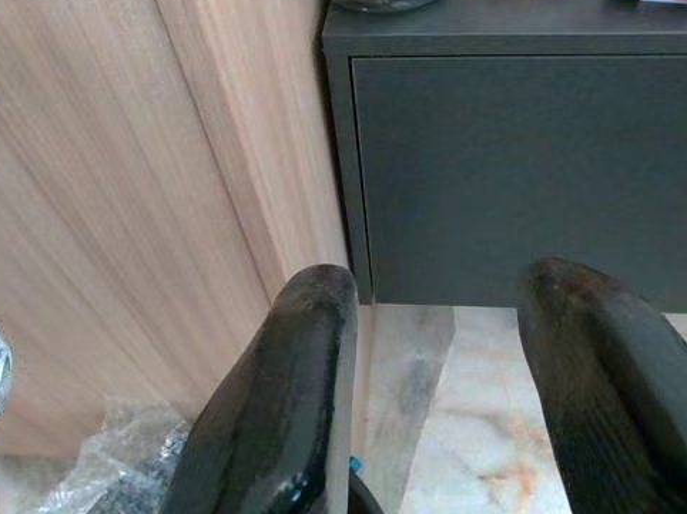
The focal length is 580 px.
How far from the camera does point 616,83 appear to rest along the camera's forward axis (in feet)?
1.361

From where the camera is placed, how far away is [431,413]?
762 millimetres

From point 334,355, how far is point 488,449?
72.1 centimetres

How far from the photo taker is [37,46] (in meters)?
0.237

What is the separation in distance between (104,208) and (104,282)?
9.2 cm

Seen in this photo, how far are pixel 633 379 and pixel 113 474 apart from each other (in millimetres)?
515

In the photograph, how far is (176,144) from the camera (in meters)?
0.279

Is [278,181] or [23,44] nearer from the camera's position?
[23,44]

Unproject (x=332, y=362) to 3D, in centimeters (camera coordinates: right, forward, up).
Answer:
(-0.1, 6.9, -1.3)

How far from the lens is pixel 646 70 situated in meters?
0.404

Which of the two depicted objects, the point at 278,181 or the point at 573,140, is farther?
the point at 573,140

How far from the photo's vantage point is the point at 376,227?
0.588 meters

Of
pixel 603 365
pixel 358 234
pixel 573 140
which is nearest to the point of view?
pixel 603 365

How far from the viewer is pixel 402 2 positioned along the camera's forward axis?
438mm

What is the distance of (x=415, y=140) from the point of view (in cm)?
48.1

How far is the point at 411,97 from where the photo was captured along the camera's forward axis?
1.464 ft

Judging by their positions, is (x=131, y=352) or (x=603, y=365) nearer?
(x=603, y=365)

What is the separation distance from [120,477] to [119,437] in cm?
3.3

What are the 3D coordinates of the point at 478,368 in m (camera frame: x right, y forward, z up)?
(0.185, 0.792, -0.153)

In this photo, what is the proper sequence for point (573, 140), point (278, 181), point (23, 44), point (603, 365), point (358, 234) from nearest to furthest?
1. point (603, 365)
2. point (23, 44)
3. point (278, 181)
4. point (573, 140)
5. point (358, 234)

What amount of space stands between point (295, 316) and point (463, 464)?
2.328ft

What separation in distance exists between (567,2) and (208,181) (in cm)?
30.9

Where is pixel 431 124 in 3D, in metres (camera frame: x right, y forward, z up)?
(0.071, 0.465, 0.107)
